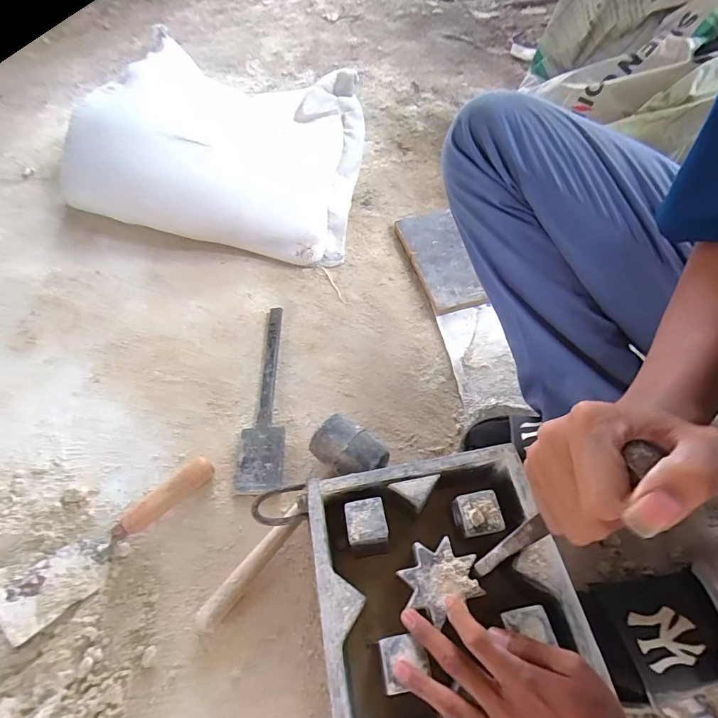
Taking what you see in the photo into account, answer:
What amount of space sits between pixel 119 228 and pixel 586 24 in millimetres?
1075

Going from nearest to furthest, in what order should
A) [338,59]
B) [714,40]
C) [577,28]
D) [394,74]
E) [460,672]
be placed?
[460,672] → [714,40] → [577,28] → [394,74] → [338,59]

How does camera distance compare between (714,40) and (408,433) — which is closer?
(408,433)

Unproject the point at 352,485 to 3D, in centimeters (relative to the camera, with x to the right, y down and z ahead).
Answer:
(-0.6, 13.3, 42.7)

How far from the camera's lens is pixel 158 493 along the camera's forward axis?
0.526 metres

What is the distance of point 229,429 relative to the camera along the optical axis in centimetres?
61.5

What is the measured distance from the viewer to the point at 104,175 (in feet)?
2.827

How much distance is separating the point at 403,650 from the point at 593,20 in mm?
1160

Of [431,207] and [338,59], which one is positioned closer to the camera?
[431,207]

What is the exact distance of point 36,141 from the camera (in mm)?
1073

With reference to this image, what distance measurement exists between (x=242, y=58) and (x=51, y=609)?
4.846ft

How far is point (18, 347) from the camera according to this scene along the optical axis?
0.724 metres

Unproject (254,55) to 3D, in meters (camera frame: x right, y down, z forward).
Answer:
(-0.334, -0.973, 1.306)

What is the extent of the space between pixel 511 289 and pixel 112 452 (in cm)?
61.2

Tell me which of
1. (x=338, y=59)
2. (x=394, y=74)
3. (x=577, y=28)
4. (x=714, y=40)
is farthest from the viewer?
(x=338, y=59)

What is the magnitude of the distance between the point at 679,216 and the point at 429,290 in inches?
16.66

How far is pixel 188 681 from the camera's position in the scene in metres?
0.457

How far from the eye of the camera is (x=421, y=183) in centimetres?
92.9

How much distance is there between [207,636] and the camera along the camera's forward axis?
0.477 meters

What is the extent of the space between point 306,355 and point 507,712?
1.641 ft

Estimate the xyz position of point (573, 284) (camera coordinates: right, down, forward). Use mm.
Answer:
(246, -86, 466)

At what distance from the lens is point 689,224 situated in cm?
31.7

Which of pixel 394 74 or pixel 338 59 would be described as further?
pixel 338 59
